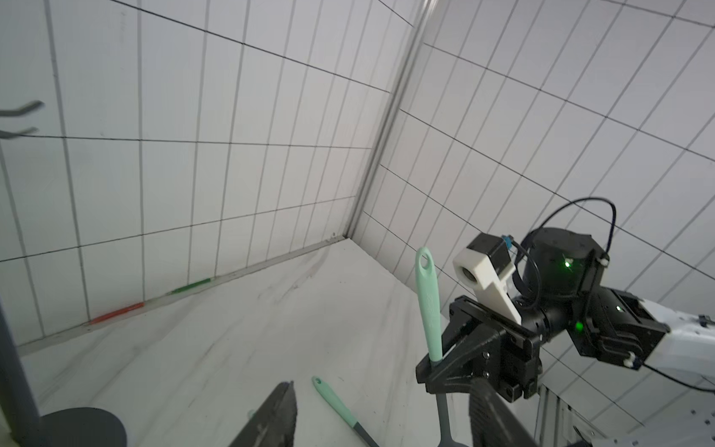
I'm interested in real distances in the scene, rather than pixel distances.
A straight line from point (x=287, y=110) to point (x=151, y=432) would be 0.54 m long.
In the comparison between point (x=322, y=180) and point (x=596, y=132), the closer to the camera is point (x=596, y=132).
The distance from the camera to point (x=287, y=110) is 0.60 m.
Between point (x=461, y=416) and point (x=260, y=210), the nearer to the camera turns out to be point (x=461, y=416).
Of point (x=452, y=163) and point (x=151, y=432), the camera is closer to point (x=151, y=432).
